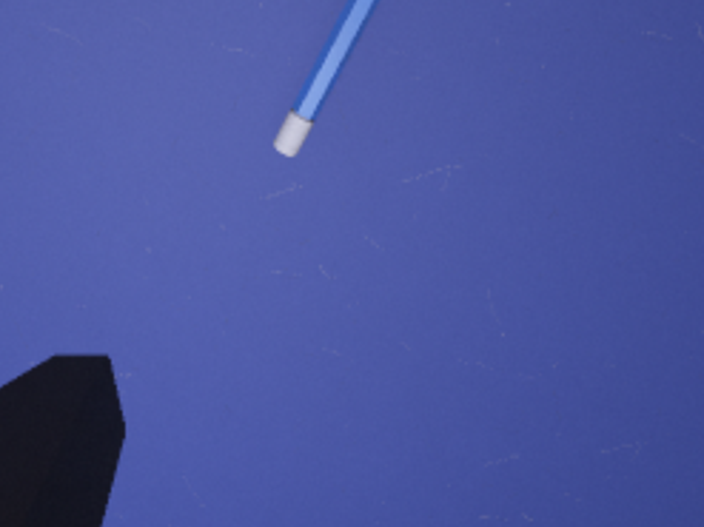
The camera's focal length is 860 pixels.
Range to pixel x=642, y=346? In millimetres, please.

About 339 mm.

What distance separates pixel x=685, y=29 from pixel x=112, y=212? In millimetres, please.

About 206 mm.

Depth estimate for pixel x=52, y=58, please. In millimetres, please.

About 285 mm.

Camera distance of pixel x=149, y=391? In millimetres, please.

About 348 mm.

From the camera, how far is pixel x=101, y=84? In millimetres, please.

About 289 mm.

